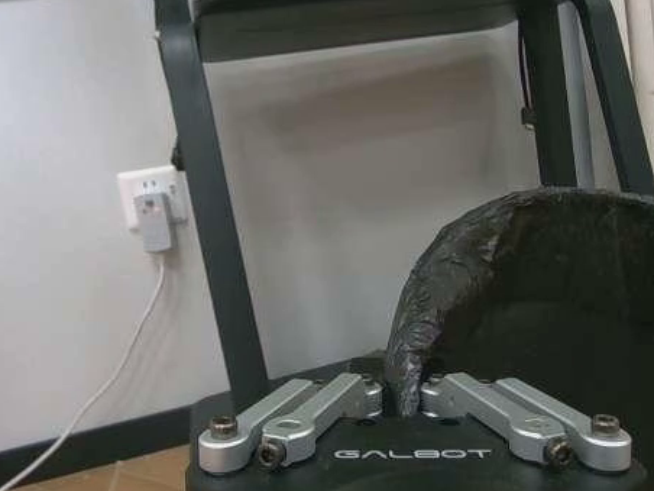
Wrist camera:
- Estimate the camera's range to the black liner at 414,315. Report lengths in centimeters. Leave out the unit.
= 21.6
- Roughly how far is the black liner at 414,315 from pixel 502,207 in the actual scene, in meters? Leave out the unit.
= 0.064
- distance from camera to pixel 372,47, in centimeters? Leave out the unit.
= 88.3
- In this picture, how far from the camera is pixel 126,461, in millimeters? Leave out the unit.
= 898
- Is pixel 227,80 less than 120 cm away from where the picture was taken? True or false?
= True
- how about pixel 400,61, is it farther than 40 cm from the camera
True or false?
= True
